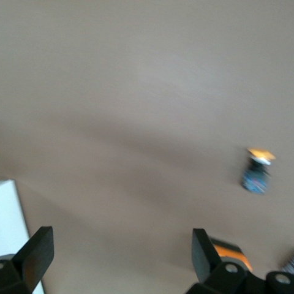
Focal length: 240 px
**Question:** I want to know how far the spot at pixel column 136, row 226 is from the camera. Reply in plain English.
**Answer:** The distance from the camera to the spot at pixel column 136, row 226 is 52.2 cm.

**Question:** Kindly provide the distance between the orange-yellow cap at column 261, row 154 and the orange box at column 232, row 252. Reply in plain English.
**Answer:** In the real scene, the orange-yellow cap at column 261, row 154 and the orange box at column 232, row 252 are separated by 20.7 cm, point to point.

**Question:** Depth of the orange box at column 232, row 252 from the viewer? Reply in plain English.
**Answer:** Relative to the camera, the orange box at column 232, row 252 sits at a depth of 48.2 cm.

**Question:** Kindly provide the distance between the spot at pixel column 91, row 33 and the spot at pixel column 252, row 85. Reply in plain English.
**Answer:** The distance of the spot at pixel column 91, row 33 from the spot at pixel column 252, row 85 is about 32.3 cm.

**Question:** is the spot at pixel column 91, row 33 further away than 20 cm from cam
Return a boolean.
**Answer:** True

